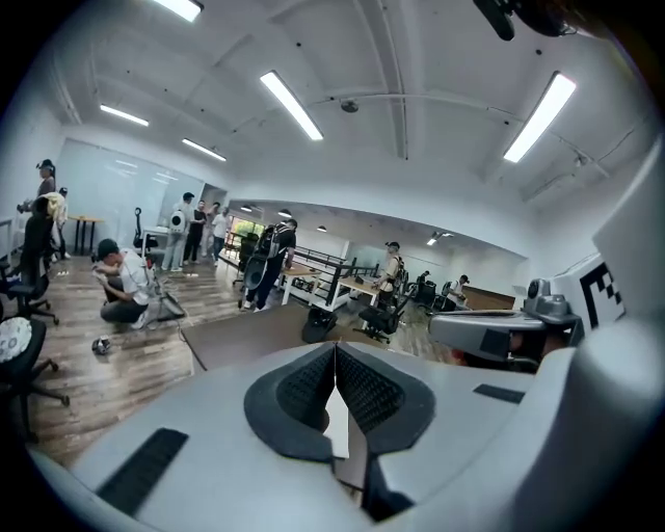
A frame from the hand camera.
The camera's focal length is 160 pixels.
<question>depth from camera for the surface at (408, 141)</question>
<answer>2120 millimeters or so.</answer>
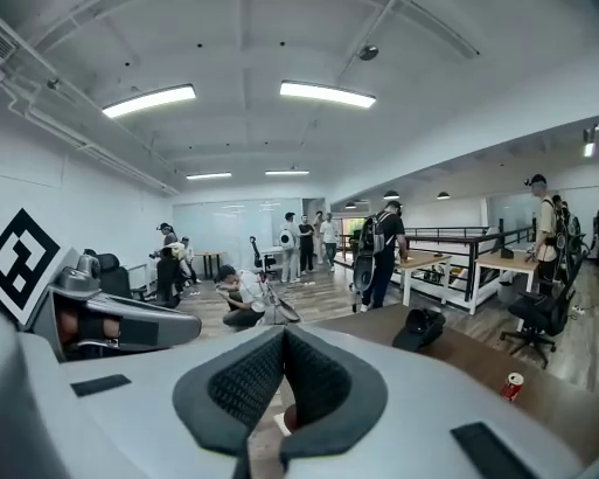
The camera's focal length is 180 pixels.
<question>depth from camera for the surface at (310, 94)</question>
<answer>1688 millimeters or so.</answer>
